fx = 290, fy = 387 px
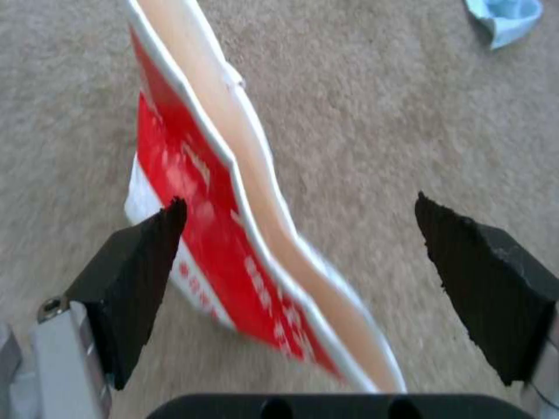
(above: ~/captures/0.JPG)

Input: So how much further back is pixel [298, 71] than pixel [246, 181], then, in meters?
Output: 0.133
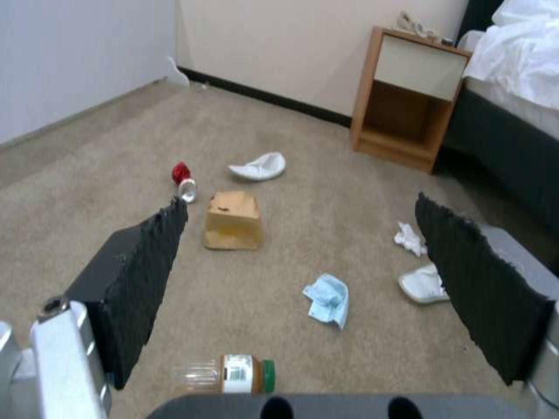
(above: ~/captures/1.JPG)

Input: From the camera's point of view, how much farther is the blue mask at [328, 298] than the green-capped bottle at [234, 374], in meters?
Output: 0.204
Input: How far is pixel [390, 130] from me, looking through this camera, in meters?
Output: 1.574
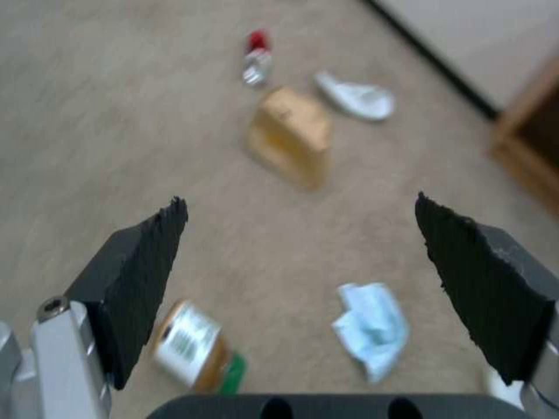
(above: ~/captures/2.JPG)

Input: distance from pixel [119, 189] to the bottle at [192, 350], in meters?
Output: 0.235
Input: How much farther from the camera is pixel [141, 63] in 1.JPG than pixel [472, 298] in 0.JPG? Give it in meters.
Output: 1.313
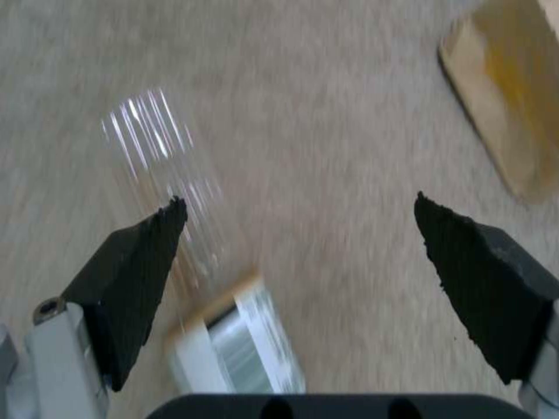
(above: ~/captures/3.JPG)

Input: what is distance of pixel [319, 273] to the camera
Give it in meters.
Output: 0.185
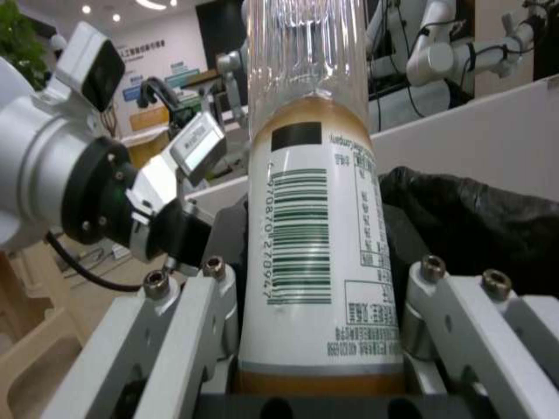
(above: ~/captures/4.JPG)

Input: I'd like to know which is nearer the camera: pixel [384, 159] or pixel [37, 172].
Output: pixel [37, 172]
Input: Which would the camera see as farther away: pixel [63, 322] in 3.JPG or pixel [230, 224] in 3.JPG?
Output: pixel [230, 224] in 3.JPG
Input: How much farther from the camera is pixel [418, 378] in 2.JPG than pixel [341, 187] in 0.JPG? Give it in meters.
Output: 0.231
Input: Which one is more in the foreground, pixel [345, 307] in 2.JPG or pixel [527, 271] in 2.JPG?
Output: pixel [527, 271] in 2.JPG
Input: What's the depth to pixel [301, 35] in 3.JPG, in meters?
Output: 0.221
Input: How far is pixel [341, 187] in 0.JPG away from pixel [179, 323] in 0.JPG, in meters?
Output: 0.138
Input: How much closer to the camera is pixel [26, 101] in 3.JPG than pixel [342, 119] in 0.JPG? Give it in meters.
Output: 0.084
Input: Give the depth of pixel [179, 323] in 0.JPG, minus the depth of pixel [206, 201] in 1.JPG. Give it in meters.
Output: -0.715
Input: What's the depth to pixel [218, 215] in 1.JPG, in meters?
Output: 0.712
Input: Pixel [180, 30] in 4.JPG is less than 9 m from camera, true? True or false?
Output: true
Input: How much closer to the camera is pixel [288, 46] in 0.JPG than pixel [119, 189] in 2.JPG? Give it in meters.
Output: 0.198
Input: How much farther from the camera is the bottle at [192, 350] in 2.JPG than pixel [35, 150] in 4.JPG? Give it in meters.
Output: 0.083
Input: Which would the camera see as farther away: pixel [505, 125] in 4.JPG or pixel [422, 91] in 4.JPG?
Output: pixel [422, 91] in 4.JPG
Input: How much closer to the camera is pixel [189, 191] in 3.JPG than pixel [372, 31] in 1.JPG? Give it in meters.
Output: 1.320
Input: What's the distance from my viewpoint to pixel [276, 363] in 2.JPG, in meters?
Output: 0.377
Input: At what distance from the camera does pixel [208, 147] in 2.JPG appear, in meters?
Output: 0.543
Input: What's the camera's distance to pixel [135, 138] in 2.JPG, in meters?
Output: 0.483
